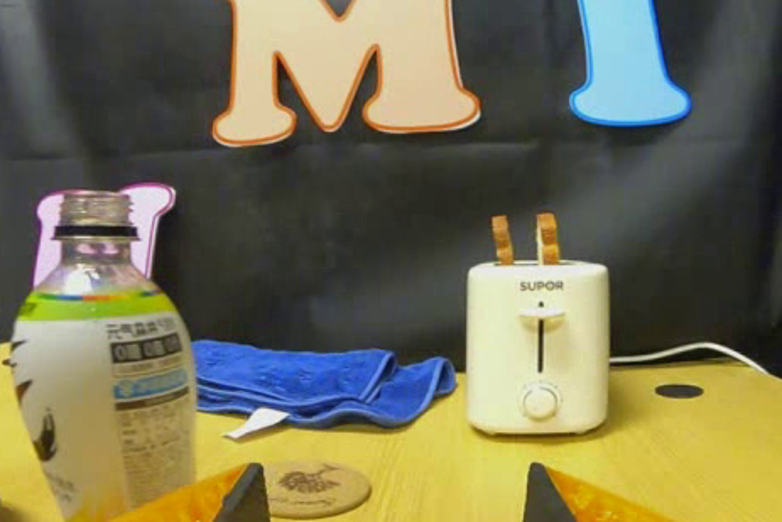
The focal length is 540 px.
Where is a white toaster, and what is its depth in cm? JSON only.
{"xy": [537, 306], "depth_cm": 45.2}
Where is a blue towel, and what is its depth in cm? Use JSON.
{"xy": [335, 386], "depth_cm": 61.4}
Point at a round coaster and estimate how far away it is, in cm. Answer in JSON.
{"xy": [313, 487], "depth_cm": 36.0}
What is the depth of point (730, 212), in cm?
71.3
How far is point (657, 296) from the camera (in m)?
0.735
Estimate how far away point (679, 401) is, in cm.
54.3
